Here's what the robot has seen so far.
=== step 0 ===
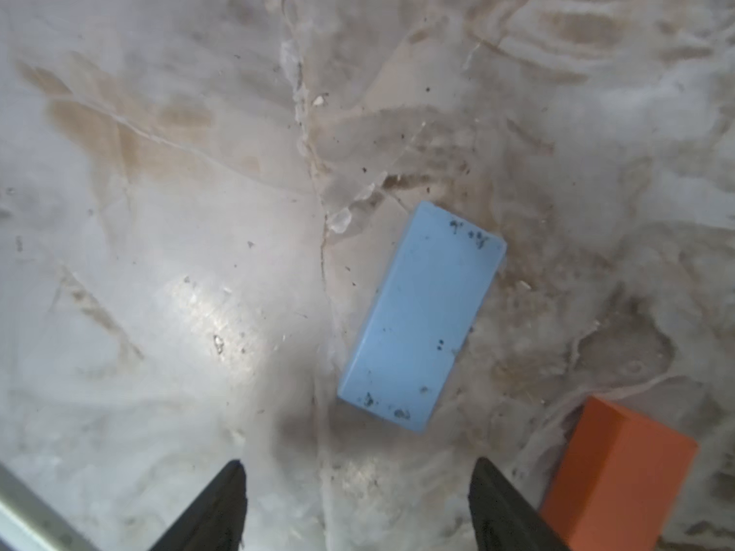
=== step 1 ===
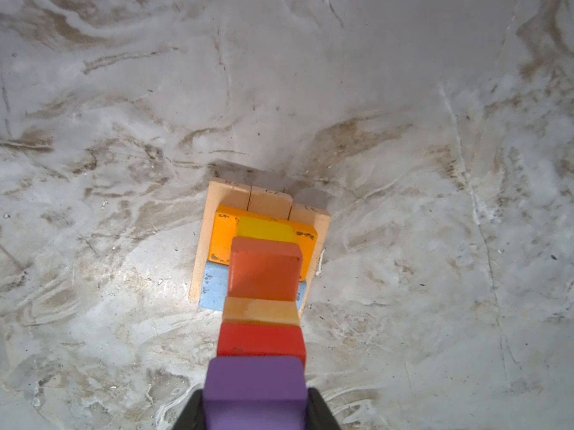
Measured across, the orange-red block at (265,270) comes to 0.029 m.
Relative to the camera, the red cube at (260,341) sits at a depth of 0.101 m.
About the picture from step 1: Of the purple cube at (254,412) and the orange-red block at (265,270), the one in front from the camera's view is the purple cube.
